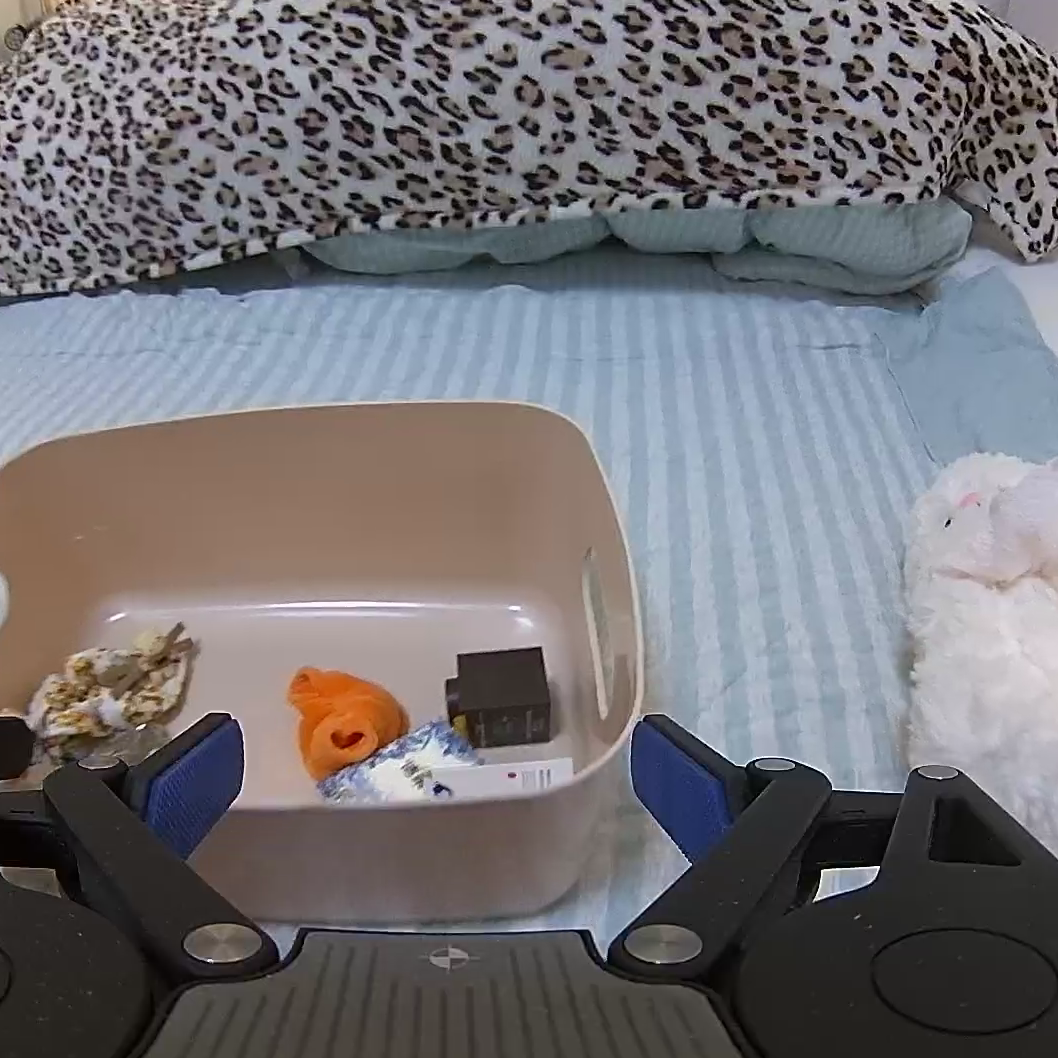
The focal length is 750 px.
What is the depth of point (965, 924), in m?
0.052
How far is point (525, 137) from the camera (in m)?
0.555
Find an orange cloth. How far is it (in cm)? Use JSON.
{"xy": [343, 718], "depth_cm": 30.9}
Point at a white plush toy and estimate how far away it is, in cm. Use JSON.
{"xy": [1053, 653], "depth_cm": 22.7}
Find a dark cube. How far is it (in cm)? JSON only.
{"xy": [503, 698], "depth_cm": 30.8}
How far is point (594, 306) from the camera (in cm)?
61.6
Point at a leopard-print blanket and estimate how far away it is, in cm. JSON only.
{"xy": [453, 93], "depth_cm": 53.7}
